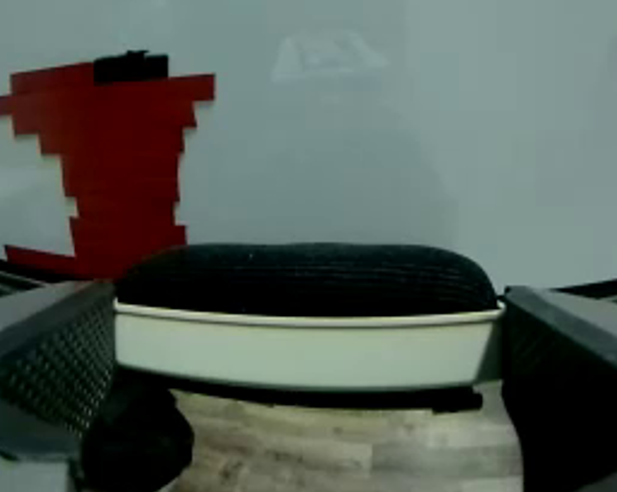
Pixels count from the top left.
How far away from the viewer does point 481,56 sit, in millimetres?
Point 481,56 sits about 100 mm away.
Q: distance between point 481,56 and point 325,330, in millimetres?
I get 96 mm.
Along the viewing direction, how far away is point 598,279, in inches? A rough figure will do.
I'd estimate 5 in.
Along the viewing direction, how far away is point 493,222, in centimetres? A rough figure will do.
Looks like 12 cm.
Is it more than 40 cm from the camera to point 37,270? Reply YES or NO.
NO
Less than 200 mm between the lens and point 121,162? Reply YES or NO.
YES
